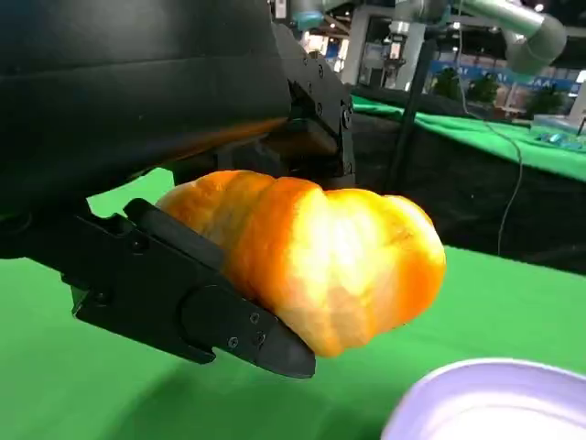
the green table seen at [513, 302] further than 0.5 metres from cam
no
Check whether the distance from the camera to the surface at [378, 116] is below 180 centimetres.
yes
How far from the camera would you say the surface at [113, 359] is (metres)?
Maybe 0.190 metres.
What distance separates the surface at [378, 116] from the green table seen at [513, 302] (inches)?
Roughly 22.2 inches.
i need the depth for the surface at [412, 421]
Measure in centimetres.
Roughly 15.9 centimetres.
